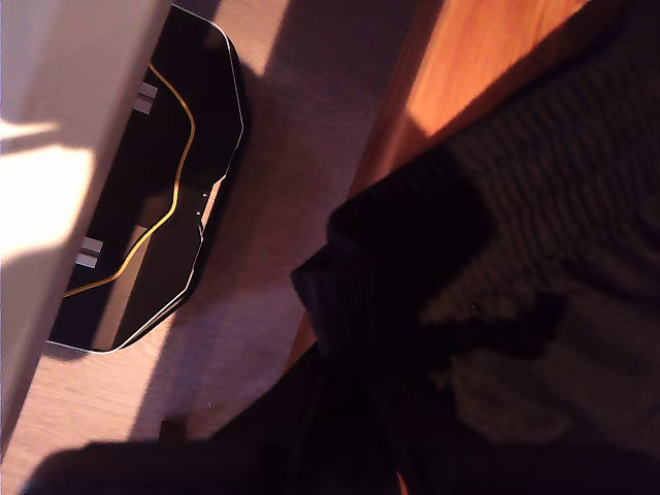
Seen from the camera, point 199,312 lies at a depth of 62 cm.
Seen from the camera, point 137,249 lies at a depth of 56 cm.
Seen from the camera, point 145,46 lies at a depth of 12 cm.
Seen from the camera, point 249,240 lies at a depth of 63 cm.
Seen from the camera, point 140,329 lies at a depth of 57 cm.
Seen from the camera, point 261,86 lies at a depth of 61 cm.
